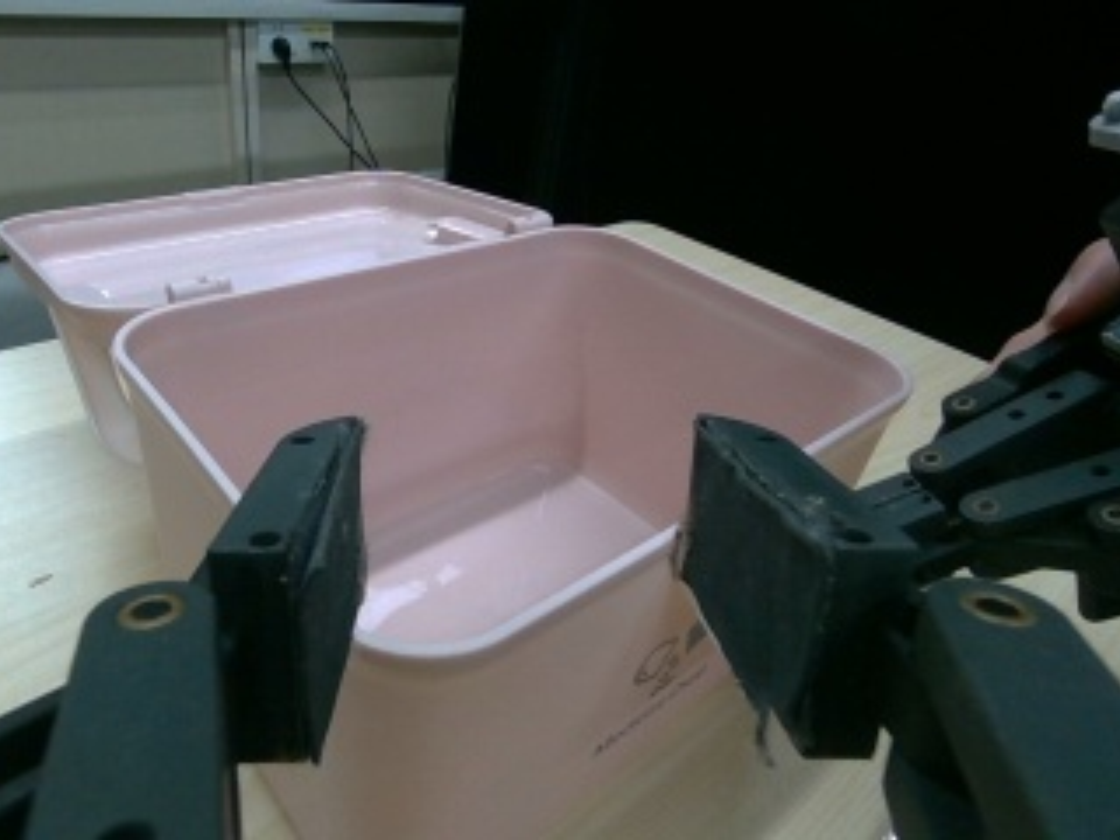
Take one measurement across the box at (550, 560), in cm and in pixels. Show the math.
True size ≈ 20.3 cm
Edge pixels: (486, 245), (597, 787)
Size in pixels = √((597 - 486)² + (787 - 245)²) = 553 px
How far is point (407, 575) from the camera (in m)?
0.330
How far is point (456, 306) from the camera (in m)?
0.315
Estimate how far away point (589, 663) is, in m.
0.182
